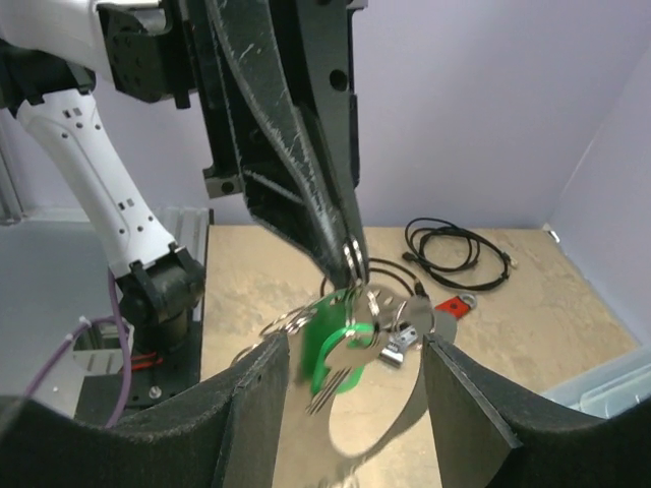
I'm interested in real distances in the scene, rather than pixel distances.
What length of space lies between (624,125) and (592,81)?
0.102 metres

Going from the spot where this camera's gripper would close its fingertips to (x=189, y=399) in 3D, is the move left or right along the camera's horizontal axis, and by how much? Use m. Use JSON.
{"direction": "left", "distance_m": 0.036}

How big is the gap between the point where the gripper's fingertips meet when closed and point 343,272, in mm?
24

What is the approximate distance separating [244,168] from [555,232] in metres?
0.940

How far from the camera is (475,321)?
2.315 feet

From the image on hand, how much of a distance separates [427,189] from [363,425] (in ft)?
1.606

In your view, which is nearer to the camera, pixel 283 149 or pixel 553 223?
pixel 283 149

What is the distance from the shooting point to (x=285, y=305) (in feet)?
2.254

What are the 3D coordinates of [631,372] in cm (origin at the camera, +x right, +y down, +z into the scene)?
(28.7, 12.1, 38.8)

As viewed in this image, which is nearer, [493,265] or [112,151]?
[112,151]

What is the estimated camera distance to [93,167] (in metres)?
0.474

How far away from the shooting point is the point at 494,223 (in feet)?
3.145

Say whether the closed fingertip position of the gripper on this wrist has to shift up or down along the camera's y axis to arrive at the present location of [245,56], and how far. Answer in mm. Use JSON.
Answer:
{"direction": "up", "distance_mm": 99}

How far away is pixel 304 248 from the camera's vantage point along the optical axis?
0.189 m

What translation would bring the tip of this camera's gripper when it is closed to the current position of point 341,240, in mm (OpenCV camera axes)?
(-4, -29, 19)

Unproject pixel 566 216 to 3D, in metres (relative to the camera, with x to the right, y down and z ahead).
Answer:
(0.528, -0.061, 0.927)

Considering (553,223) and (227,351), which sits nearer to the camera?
(227,351)

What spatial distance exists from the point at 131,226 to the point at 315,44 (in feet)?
1.250

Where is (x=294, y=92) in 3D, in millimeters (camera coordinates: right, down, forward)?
(-12, -61, 181)

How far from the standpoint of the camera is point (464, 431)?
3.20 inches

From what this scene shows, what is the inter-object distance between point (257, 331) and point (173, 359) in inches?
4.71

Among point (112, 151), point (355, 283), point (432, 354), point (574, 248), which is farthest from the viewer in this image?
point (574, 248)

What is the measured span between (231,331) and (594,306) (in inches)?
25.46

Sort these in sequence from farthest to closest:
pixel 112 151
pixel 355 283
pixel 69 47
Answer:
1. pixel 112 151
2. pixel 69 47
3. pixel 355 283

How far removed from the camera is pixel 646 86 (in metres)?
0.735

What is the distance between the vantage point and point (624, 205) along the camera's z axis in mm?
779

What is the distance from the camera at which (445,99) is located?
75.2 cm
